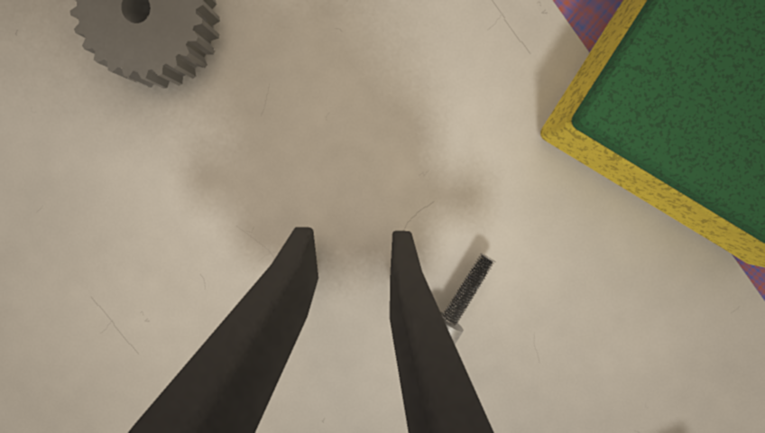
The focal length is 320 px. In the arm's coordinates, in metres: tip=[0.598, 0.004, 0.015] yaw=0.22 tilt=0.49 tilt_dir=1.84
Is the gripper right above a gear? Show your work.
Gear: pixel (150, 41)
Where the gripper would land: (355, 253)
Gap right in the image ≈ -0.066 m
Gap up in the image ≈ 0.067 m
Image right, in the arm's axes = (cos(yaw), sin(yaw)) = (cos(0.22), sin(0.22)) = (0.976, 0.218)
Image up, in the arm's axes = (-sin(yaw), cos(yaw)) = (-0.218, 0.976)
Move = gap right × image right + gap up × image up = -0.066 × (0.976, 0.218) + 0.067 × (-0.218, 0.976) = (-0.079, 0.051) m
Target = tip + move = (0.598, 0.004) + (-0.079, 0.051) = (0.519, 0.055) m
Distance to move = √((-0.079)² + 0.051²) = 0.094 m
Lined up (within 0.02 m)? 0.094 ≥ 0.02, so no
